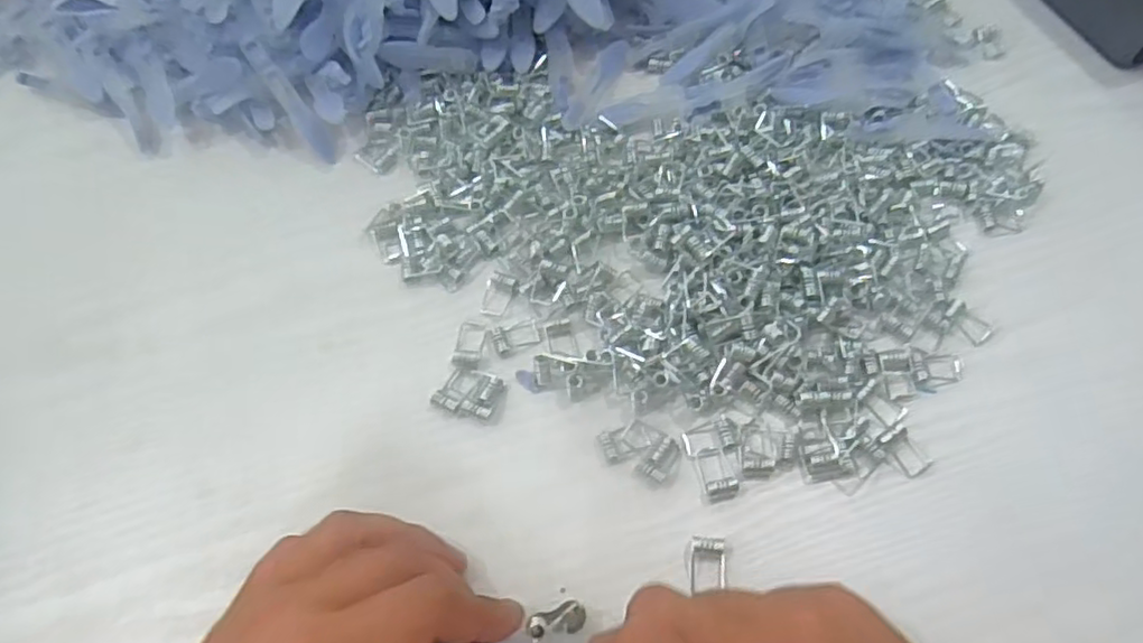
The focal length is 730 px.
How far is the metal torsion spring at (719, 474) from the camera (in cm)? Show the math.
Endpoints: (710, 453), (725, 500)
Physical size ~ 2.2 cm
Size in pixels = sqrt((725 - 710)**2 + (500 - 453)**2) = 49 px
Distance = focal length * physical size / size in pixels = 730 * 2.2 / 49 = 32.8 cm
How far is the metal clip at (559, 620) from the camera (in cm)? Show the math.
Endpoints: (525, 626), (587, 615)
Physical size ~ 2.4 cm
Size in pixels = sqrt((587 - 525)**2 + (626 - 615)**2) = 63 px
Distance = focal length * physical size / size in pixels = 730 * 2.4 / 63 = 27.8 cm
